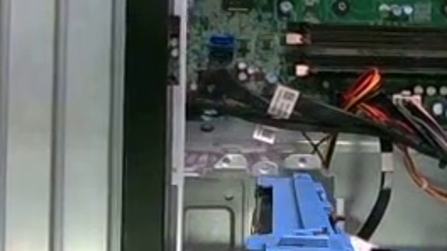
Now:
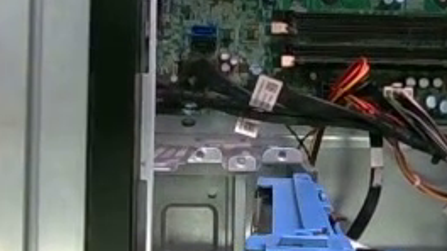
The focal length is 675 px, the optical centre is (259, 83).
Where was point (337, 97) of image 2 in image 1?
[350, 105]
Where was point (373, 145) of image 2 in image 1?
[383, 150]
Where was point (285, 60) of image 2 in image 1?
[299, 69]
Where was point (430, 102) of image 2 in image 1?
[437, 109]
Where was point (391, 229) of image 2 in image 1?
[401, 230]
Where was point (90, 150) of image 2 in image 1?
[126, 157]
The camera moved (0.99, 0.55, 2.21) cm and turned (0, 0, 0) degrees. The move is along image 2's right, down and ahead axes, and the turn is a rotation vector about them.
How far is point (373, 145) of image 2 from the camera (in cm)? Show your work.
In image 1: (383, 150)
Lens distortion: small
Corrected for the turn = (383, 150) rotated by (0, 0, 0) degrees = (383, 150)
Disparity in x = 383 − 373 = 10 px
Pixels from centre = 383 − 259 = 124 px
Depth = (focal length × move right − pixels from centre × move ahead) ÷ disparity = (675 × 0.99 − 124 × 2.21) ÷ 10 = (668.25 − 274.04) ÷ 10 = 394.21 ÷ 10 = 39.4 cm
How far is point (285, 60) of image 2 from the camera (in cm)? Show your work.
In image 1: (299, 69)
Lens distortion: small
Corrected for the turn = (299, 69) rotated by (0, 0, 0) degrees = (299, 69)
Disparity in x = 299 − 285 = 14 px
Pixels from centre = 299 − 259 = 40 px
Depth = (focal length × move right − pixels from centre × move ahead) ÷ disparity = (675 × 0.99 − 40 × 2.21) ÷ 14 = (668.25 − 88.4) ÷ 14 = 579.85 ÷ 14 = 41.4 cm
